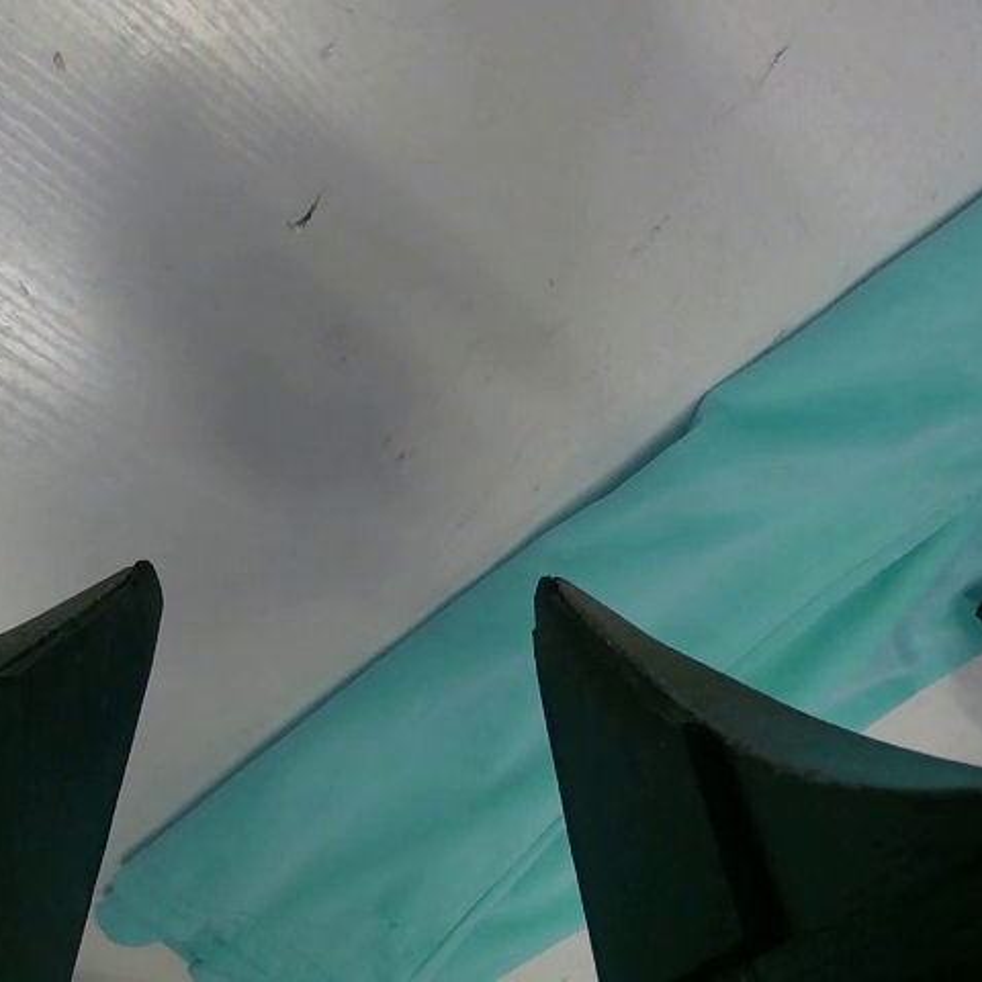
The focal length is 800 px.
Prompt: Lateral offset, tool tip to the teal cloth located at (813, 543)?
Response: 17.5 cm right, more or less.

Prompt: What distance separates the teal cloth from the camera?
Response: Roughly 31.0 cm.

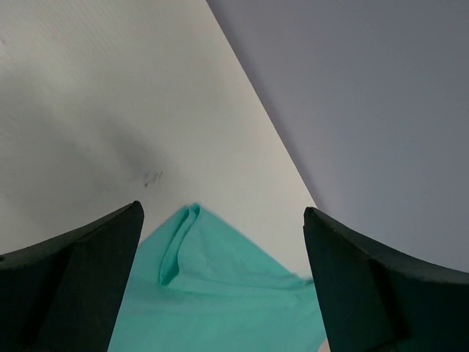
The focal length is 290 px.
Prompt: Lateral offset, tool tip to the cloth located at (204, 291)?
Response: 3.5 cm left, more or less.

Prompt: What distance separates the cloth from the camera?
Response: Roughly 39.6 cm.

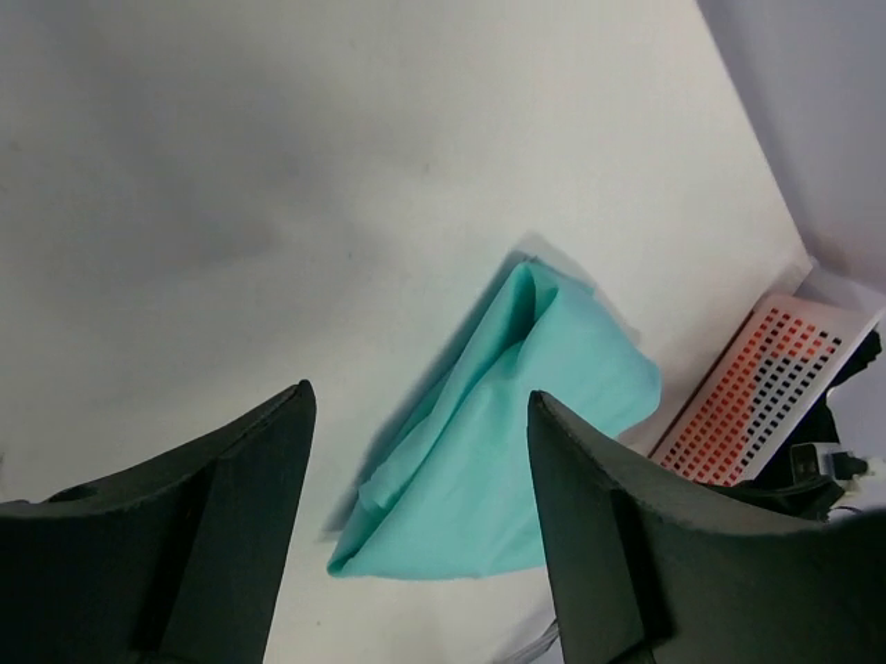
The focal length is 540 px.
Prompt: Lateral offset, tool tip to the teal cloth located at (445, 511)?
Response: 0.8 cm right, more or less.

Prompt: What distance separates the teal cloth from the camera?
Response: Roughly 30.1 cm.

